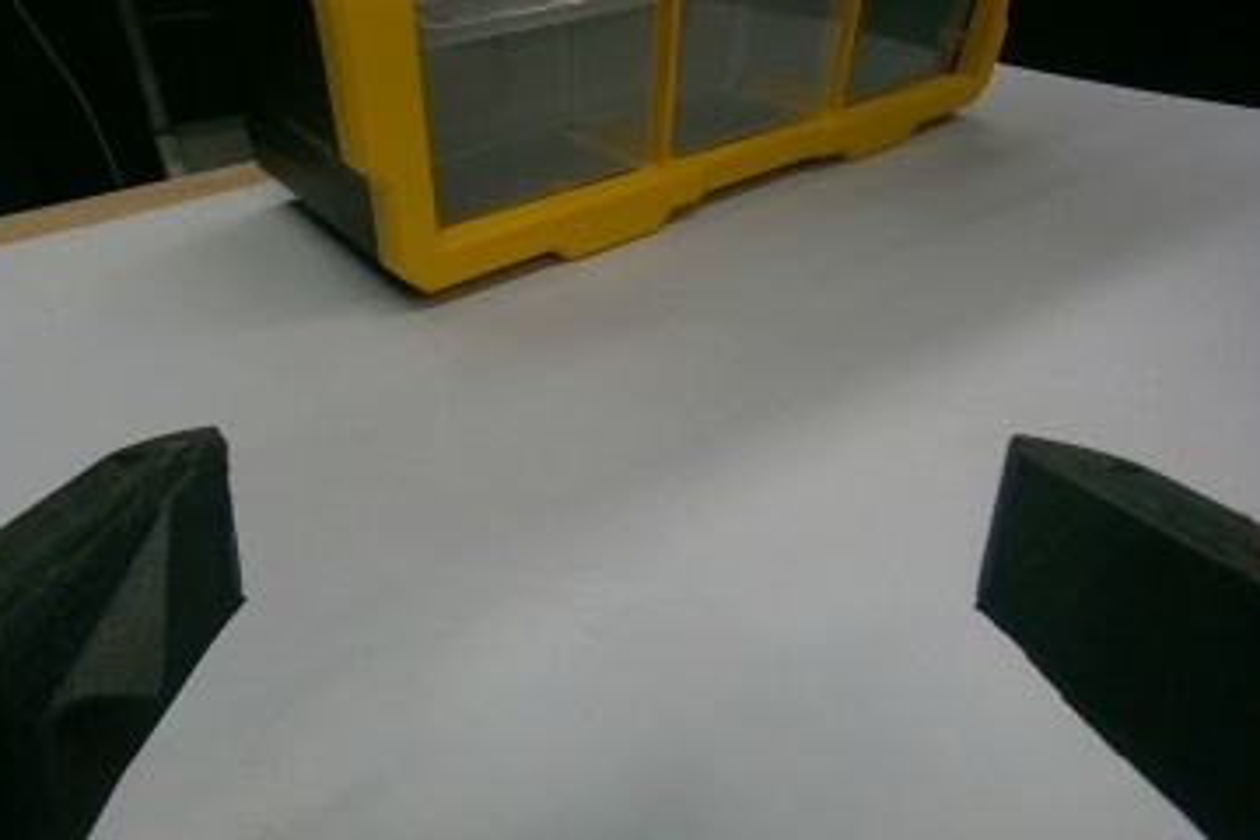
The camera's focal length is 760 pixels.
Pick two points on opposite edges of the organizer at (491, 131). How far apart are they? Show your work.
Physical span ≈ 33.0 cm
Edges: (253, 145), (890, 145)
Apparent span = 890 - 253 = 637 px
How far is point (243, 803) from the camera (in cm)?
14.4
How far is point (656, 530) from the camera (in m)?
0.199
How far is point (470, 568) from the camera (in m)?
0.189
